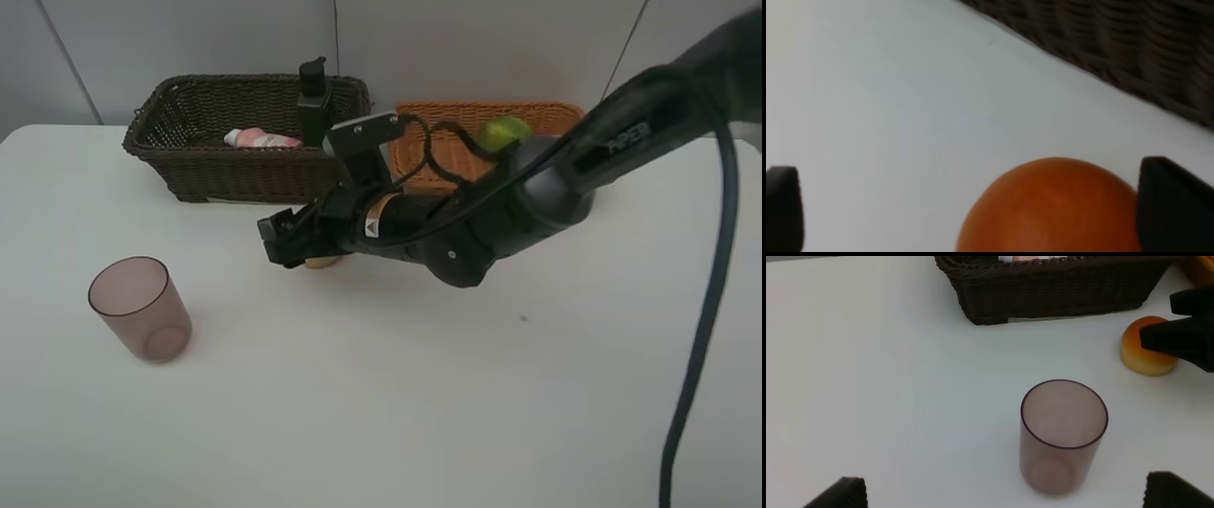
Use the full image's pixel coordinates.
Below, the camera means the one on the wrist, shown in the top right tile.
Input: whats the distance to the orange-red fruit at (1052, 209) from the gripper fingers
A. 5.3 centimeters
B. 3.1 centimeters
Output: B. 3.1 centimeters
